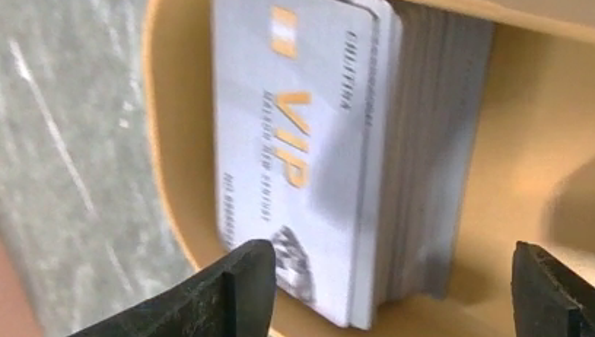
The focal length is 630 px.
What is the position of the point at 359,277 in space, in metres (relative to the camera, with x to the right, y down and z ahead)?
(0.016, 0.028, 0.161)

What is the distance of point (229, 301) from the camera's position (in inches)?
4.83

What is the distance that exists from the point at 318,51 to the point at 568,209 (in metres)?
0.07

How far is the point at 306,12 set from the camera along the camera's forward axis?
14.4 cm

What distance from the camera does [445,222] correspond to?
0.17m

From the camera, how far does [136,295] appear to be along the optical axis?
0.34m

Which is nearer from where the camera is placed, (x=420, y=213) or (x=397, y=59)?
(x=397, y=59)

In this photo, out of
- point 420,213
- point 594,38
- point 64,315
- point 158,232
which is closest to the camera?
point 594,38

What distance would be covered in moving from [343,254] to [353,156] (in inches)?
1.11

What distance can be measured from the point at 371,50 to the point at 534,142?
0.151ft

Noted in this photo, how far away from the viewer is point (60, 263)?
407 millimetres

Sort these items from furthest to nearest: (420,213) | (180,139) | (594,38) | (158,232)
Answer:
(158,232) > (180,139) > (420,213) > (594,38)

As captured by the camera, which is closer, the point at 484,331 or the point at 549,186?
the point at 549,186

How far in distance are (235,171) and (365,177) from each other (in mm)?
49

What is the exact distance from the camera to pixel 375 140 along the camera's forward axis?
142 mm

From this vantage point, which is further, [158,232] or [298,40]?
[158,232]

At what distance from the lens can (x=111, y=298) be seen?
368mm

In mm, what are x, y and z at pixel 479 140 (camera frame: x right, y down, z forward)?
(46, -7, 156)

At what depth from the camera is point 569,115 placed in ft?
0.45

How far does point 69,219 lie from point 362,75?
278 millimetres

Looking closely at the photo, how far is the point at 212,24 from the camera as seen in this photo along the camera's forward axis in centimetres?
18.1

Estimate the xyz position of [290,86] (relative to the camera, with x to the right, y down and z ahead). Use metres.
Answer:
(-0.001, -0.020, 0.156)

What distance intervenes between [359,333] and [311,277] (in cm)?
2.0
